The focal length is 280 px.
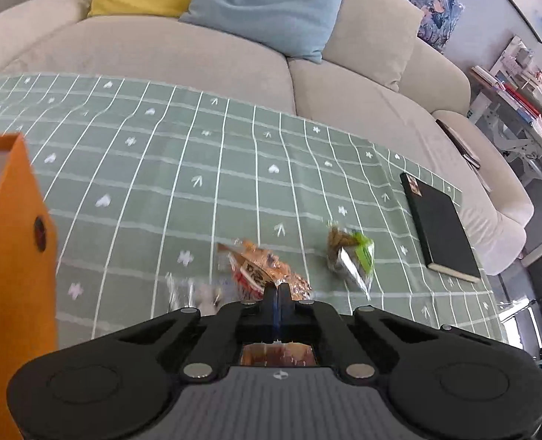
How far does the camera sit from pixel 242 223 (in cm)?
28.4

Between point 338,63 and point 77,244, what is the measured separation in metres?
0.88

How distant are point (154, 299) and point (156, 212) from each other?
90 millimetres

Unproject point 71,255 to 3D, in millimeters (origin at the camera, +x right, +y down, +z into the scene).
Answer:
(-176, 30, 196)

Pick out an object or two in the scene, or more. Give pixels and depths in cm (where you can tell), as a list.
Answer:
- orange box (16, 273)
- green snack packet (349, 259): 25.1 cm
- orange snack packet (268, 270)
- black notebook (440, 229): 40.1 cm
- green checked tablecloth (168, 162): 30.1 cm

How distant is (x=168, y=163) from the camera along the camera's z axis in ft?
0.98

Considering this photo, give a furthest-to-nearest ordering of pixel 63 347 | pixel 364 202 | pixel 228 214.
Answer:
pixel 364 202 → pixel 228 214 → pixel 63 347

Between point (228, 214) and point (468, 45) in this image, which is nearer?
point (228, 214)

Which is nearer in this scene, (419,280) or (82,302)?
(82,302)

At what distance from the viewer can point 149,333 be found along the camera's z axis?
3.06 inches

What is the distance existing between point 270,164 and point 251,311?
280 millimetres

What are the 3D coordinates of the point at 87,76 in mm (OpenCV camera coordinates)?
(-320, -248, 353)

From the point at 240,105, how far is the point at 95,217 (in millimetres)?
307

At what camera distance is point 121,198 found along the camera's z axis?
25.1 cm

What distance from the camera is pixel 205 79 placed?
17.75 inches

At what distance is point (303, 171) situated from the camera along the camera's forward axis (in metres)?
0.38

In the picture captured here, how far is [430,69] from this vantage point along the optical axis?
919 mm

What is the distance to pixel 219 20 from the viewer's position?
61.6 centimetres
